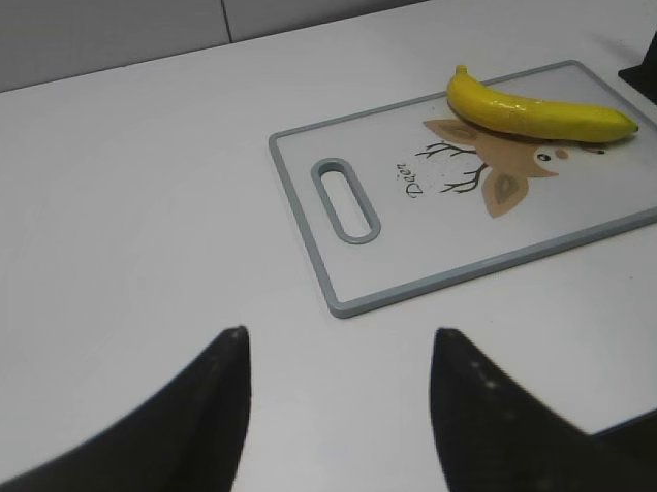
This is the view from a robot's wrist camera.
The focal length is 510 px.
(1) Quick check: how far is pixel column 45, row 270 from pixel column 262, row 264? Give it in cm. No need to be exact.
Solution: about 18cm
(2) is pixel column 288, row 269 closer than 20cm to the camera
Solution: no
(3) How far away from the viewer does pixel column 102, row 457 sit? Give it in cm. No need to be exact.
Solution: about 7cm
